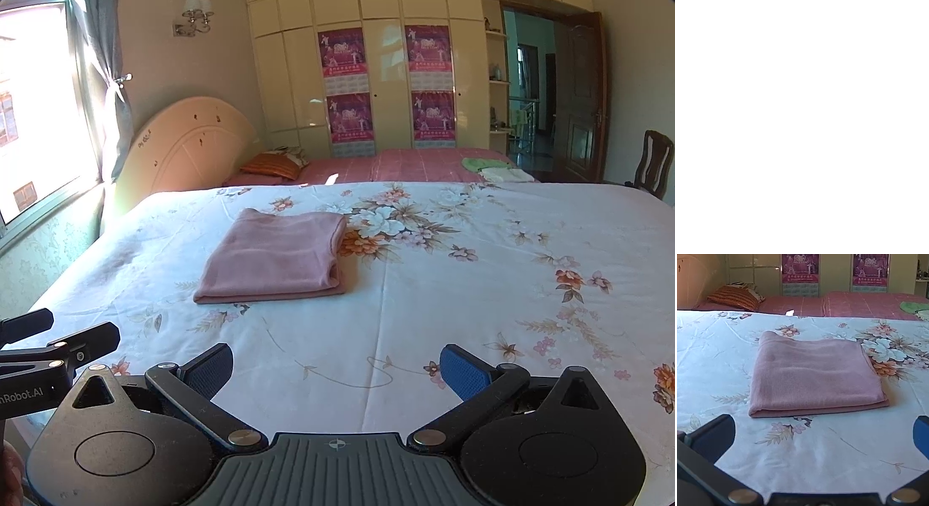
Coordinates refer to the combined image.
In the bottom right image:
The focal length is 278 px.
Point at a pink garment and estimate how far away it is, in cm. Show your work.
Position in the image: (815, 375)
Endpoints: (752, 374), (874, 369)
Apparent span = sqrt((874 - 752)^2 + (374 - 369)^2) = 122 px
True span ≈ 23.6 cm
Depth = focal length * true span / apparent span = 278 * 23.6 / 122 = 53.8 cm
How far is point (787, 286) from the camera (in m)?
2.75
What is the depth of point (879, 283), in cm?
282.6
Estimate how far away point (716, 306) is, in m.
1.81
